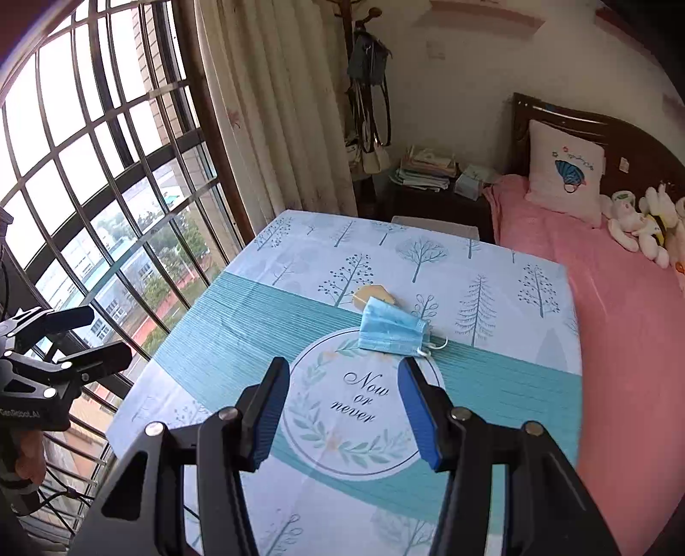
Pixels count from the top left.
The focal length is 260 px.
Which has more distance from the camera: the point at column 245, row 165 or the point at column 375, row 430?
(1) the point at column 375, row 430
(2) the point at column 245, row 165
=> 2
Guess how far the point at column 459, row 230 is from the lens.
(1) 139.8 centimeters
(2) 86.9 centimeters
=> 2
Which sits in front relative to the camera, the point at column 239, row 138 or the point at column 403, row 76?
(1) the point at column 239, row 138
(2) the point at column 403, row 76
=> 1
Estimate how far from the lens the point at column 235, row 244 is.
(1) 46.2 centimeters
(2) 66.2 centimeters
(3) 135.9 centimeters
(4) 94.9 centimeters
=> 4
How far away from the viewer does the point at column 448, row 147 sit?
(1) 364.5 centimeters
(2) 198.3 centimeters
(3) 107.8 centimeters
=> 3
